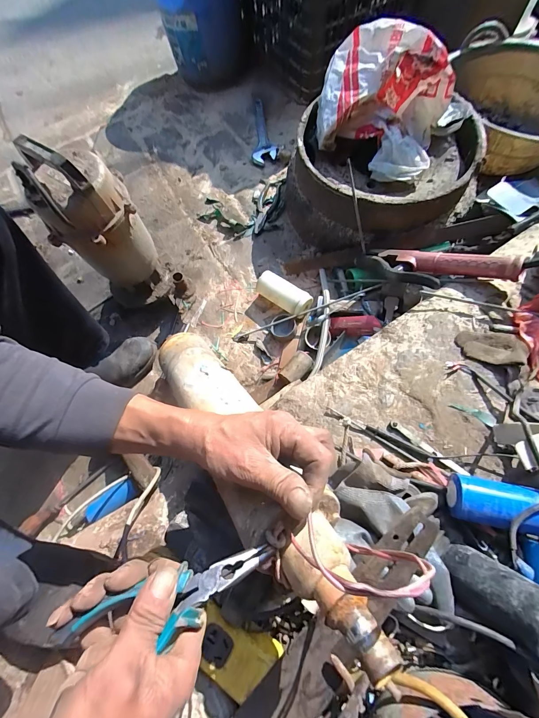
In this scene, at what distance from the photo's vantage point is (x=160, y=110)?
1071mm

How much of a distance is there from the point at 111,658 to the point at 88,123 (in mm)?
1487

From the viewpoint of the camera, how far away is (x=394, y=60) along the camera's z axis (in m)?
0.61

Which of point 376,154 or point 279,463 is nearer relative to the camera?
point 279,463

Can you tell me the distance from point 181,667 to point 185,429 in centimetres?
15.6

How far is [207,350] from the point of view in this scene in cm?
56.1

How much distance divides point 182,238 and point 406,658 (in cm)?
89.4

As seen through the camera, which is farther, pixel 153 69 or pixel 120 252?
pixel 153 69

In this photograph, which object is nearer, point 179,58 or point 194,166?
point 194,166

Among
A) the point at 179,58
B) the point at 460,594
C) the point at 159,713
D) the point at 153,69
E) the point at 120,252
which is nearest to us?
the point at 159,713

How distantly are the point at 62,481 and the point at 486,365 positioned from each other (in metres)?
0.77

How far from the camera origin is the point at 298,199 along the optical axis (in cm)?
75.8

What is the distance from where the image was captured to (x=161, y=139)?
3.304 feet

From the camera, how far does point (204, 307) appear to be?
2.406 ft

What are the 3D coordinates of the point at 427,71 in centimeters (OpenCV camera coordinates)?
(30.3, -55.0, 59.9)

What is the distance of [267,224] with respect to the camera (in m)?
0.82

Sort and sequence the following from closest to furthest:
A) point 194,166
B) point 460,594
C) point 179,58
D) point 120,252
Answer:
point 460,594 < point 120,252 < point 194,166 < point 179,58

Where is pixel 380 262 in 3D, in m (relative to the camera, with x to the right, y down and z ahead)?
(0.223, -0.192, 0.627)

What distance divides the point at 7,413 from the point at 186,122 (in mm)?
1121

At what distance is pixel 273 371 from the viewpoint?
0.66m

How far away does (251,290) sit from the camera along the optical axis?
751 mm

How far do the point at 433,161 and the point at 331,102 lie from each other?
25.8 centimetres

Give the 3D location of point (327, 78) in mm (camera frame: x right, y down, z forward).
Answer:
(130, -626, 700)
